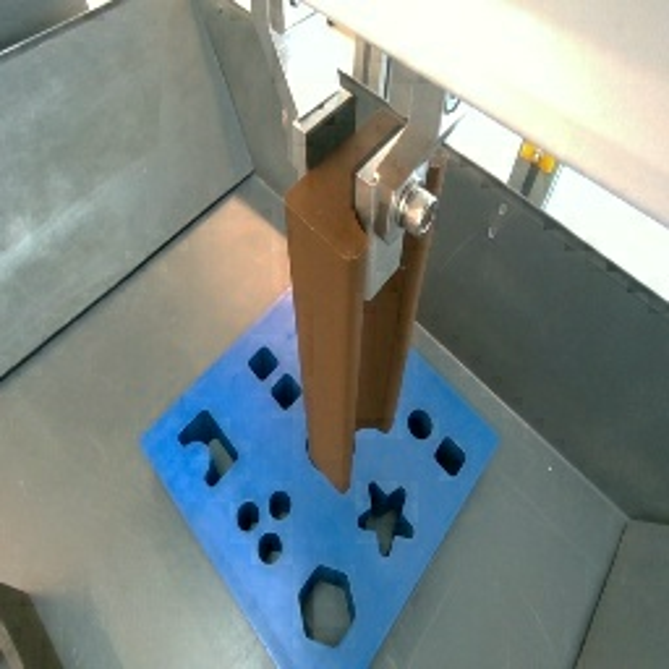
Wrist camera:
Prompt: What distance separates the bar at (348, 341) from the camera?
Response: It's 140 mm away.

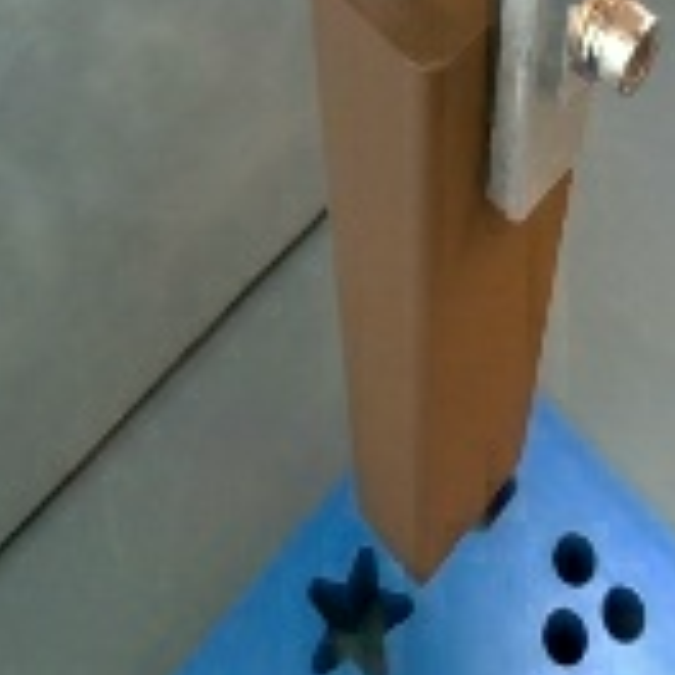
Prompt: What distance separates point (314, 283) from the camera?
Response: It's 490 mm away.

